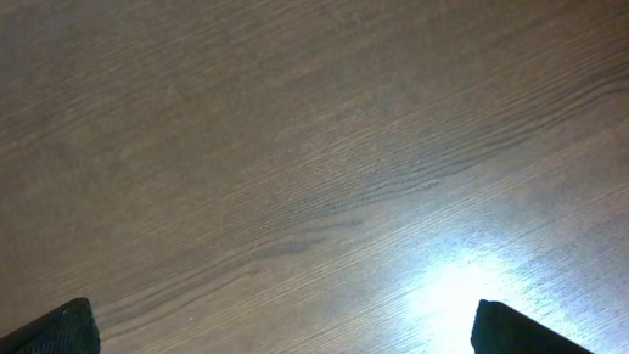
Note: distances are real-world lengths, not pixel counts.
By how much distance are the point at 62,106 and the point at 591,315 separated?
50.3 cm

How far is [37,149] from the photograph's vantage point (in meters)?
0.30

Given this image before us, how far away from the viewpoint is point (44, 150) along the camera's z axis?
0.998 feet

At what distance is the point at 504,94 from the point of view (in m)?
0.36

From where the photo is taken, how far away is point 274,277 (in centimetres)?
33.6

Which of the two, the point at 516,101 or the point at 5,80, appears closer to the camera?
the point at 5,80

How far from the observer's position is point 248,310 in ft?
1.09

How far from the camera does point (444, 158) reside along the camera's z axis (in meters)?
0.35

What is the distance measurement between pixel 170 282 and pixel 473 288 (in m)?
0.27

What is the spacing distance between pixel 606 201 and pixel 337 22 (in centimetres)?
29.7

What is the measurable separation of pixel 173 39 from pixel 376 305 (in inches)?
11.22

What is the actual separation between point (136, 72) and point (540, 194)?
1.211 ft

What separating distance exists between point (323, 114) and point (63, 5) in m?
0.23

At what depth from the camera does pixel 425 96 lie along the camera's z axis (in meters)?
0.35

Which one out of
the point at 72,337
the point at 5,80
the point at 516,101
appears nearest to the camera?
the point at 72,337

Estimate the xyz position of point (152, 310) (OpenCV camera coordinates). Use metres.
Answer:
(-0.136, 0.112, 0.321)

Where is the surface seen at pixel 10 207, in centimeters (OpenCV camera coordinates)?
(-24.6, 2.5, 30.1)

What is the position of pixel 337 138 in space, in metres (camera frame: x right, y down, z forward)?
(0.019, -0.033, 0.340)

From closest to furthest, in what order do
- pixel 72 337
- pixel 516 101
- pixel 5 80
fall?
pixel 72 337 → pixel 5 80 → pixel 516 101

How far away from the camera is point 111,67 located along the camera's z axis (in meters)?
0.31

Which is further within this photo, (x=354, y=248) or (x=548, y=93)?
(x=548, y=93)

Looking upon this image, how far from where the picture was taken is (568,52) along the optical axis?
0.37m
